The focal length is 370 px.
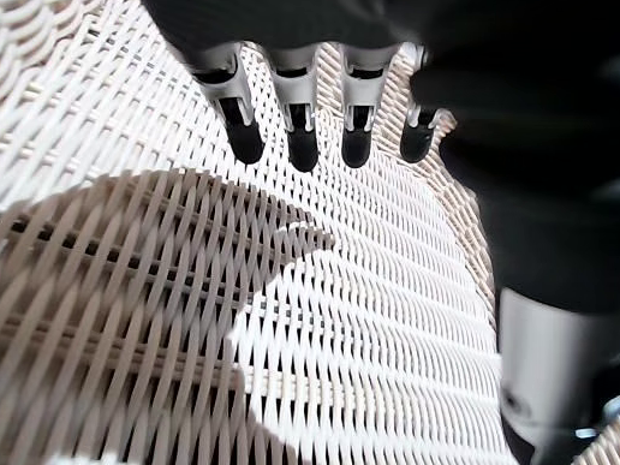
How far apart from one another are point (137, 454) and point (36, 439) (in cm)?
2.1

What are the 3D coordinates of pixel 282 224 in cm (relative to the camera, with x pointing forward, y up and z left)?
(17.7, 0.4, 1.3)

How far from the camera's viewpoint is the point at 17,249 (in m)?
0.10

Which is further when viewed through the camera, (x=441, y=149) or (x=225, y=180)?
(x=225, y=180)

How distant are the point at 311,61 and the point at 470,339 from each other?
18.3 cm

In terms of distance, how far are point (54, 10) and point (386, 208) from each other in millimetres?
191

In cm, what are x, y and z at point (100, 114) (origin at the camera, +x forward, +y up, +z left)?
(14.3, 4.3, 7.7)

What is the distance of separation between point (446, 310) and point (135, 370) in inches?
7.11

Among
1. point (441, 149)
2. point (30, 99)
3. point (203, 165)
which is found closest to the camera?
point (441, 149)

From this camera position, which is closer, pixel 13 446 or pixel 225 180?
pixel 13 446

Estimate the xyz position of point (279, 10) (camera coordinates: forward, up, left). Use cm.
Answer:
(6.9, 3.8, 0.5)

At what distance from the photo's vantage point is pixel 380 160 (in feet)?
0.97

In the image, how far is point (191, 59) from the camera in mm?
91

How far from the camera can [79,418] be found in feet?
0.27

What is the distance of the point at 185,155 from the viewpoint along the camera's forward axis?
6.34 inches

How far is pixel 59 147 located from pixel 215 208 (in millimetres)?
55

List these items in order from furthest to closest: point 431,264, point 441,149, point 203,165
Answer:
point 431,264, point 203,165, point 441,149

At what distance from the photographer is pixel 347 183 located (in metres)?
0.24

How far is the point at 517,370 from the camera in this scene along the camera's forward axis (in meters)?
0.07

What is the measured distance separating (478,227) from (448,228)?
0.02m

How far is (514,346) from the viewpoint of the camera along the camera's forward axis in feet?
0.22

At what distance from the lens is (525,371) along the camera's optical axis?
67 mm
